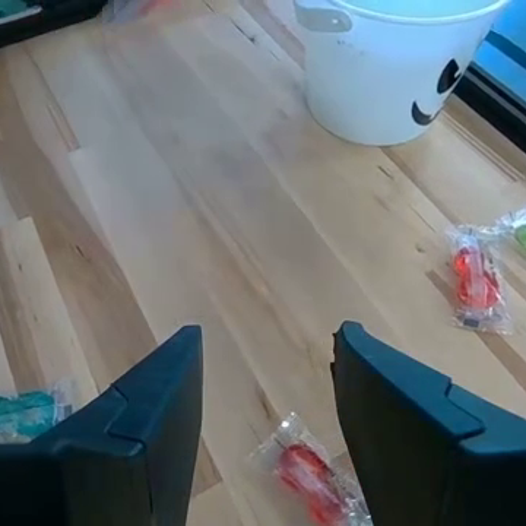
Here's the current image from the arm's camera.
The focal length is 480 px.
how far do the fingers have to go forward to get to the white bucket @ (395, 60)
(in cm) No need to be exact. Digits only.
23
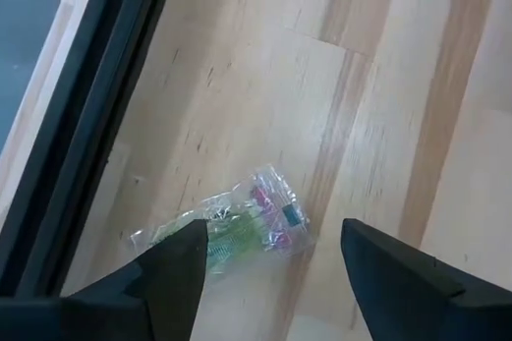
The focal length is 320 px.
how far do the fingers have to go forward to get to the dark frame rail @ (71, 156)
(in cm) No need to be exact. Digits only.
2
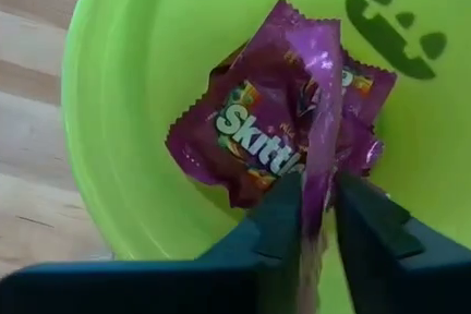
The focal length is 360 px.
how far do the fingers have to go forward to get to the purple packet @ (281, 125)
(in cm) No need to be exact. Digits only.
2
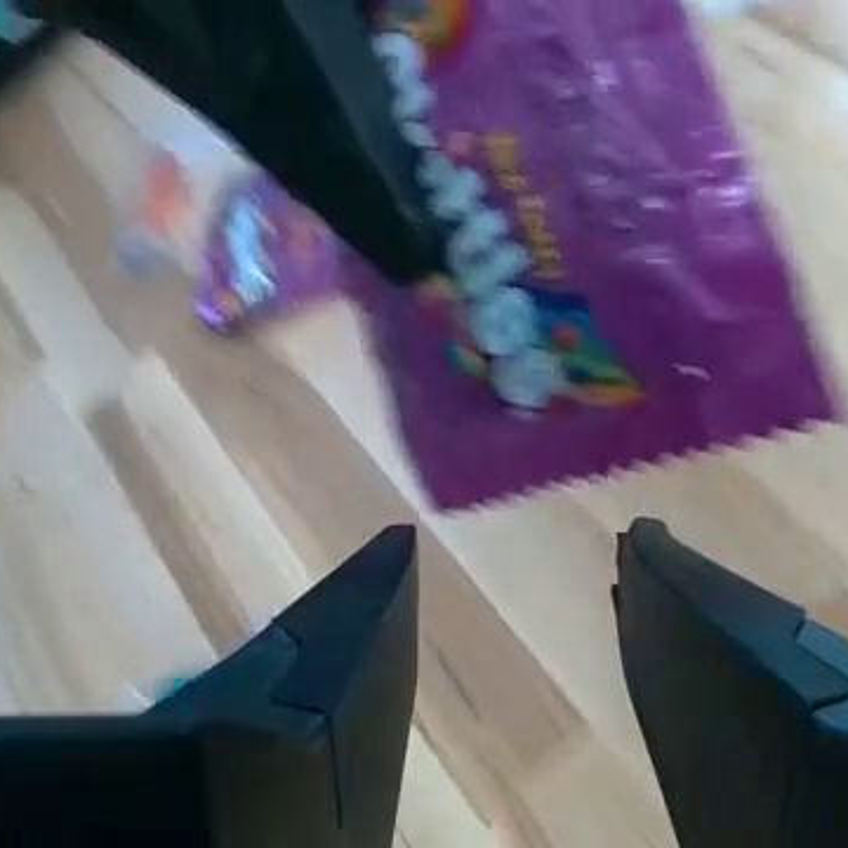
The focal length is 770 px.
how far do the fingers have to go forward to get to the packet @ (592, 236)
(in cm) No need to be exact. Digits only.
1
